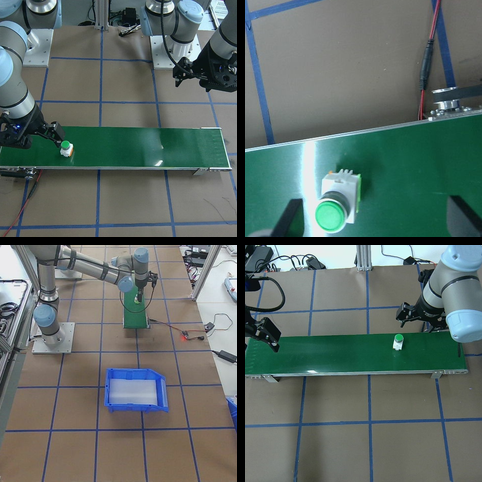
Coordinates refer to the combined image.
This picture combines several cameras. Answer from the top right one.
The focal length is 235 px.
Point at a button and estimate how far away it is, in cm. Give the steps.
Position in the image: (338, 206)
Opposite edges: (315, 216), (345, 216)
Span in the image = 345 - 315 = 30 px
Real span ≈ 2.7 cm
Depth = focal length * real span / span in the image = 235 * 2.7 / 30 = 21.1 cm
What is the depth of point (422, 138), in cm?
22.2
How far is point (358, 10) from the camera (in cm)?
29.5
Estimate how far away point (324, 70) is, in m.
0.306
